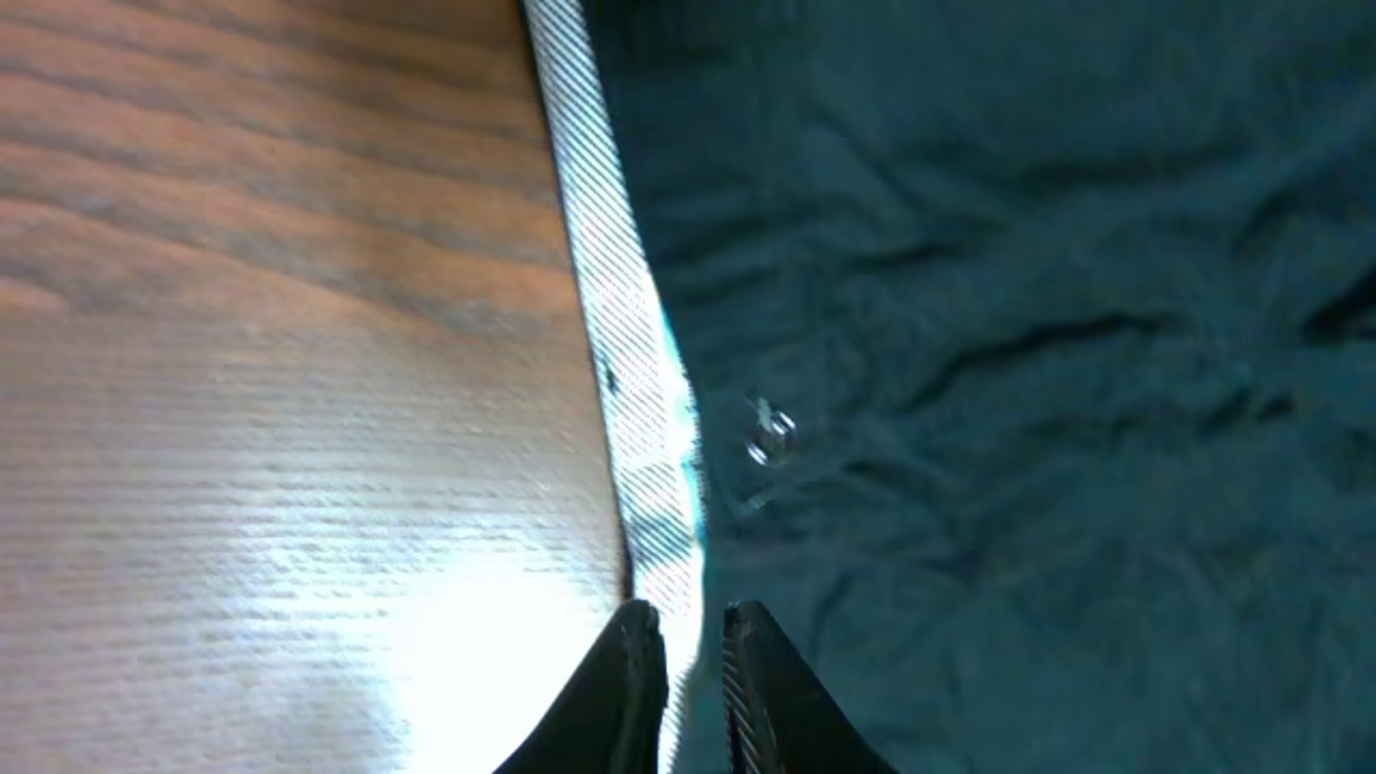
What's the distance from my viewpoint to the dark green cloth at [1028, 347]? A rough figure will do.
About 9 inches.

